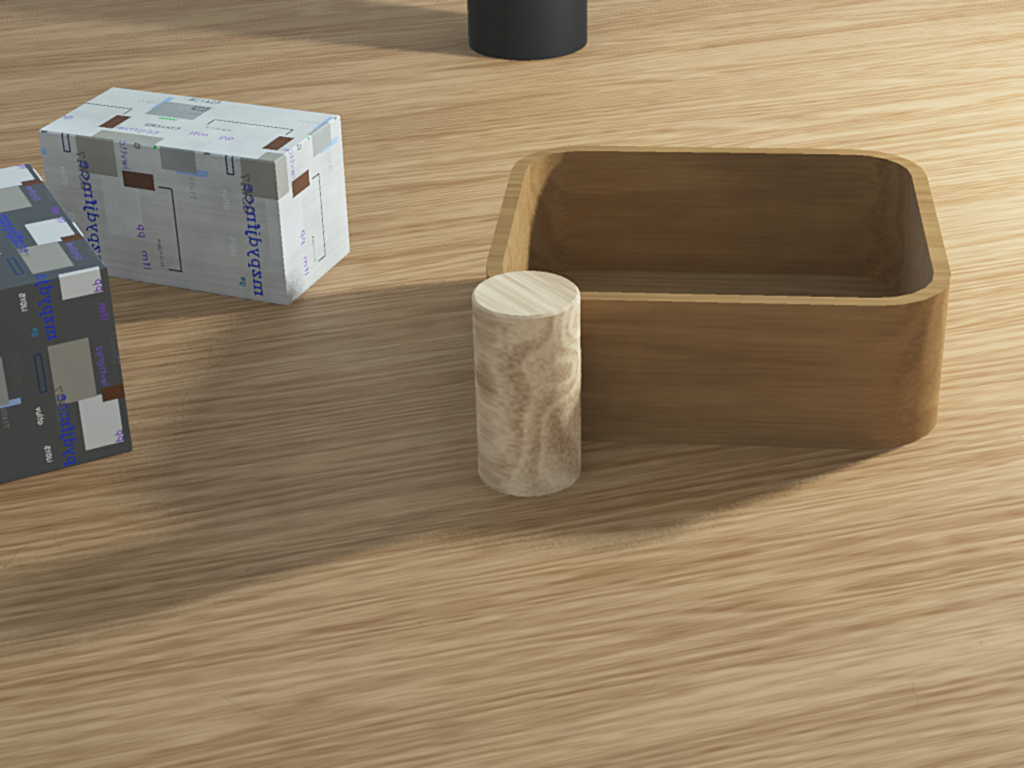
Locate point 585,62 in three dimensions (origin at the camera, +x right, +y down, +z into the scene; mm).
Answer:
(45, -199, 1154)

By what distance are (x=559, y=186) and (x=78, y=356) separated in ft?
0.81

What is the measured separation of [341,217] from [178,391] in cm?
14.7

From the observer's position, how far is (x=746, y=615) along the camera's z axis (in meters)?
0.64

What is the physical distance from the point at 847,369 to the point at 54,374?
0.999 feet

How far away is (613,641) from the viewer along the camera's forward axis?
627 millimetres

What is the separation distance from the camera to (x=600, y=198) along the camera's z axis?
86.2cm

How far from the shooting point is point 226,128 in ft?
2.84

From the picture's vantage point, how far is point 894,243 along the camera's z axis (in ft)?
2.77

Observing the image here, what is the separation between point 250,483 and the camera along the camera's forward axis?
0.72 m

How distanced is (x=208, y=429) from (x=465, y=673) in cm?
19.8

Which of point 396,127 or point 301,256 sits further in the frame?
point 396,127

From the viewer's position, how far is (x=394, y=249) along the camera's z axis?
2.997 ft

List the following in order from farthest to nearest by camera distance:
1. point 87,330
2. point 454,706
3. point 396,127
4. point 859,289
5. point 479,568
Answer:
point 396,127, point 859,289, point 87,330, point 479,568, point 454,706

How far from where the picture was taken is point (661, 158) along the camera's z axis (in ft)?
2.79

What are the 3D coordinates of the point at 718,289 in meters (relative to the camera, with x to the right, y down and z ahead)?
(0.095, -0.043, 0.858)

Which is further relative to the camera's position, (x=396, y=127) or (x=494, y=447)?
(x=396, y=127)
